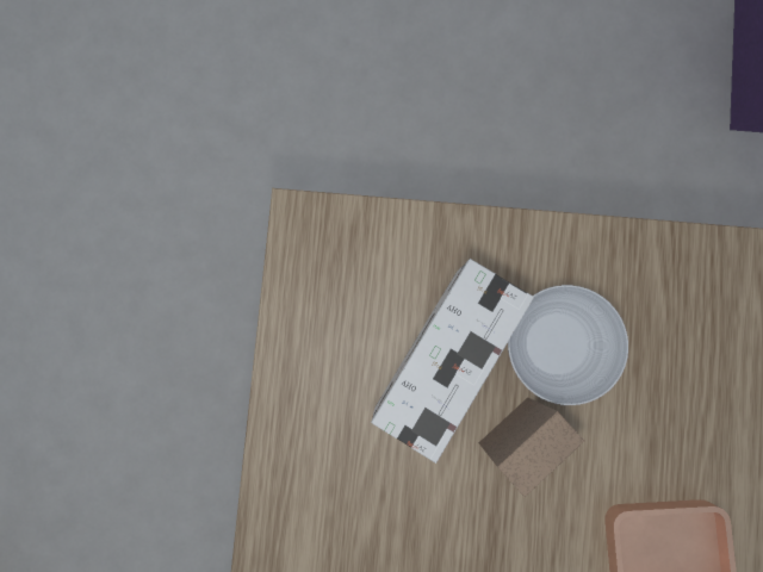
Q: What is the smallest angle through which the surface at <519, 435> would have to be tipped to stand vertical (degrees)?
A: roughly 0°
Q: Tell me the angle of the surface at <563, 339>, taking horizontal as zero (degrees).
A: roughly 0°
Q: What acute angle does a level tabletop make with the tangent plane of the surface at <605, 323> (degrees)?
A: roughly 55°
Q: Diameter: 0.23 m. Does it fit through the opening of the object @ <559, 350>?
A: no
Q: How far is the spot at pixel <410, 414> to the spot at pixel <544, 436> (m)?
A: roughly 0.14 m
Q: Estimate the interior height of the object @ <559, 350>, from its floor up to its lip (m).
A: roughly 0.05 m
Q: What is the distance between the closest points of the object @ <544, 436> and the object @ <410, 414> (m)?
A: roughly 0.05 m
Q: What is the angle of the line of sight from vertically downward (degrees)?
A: roughly 5°
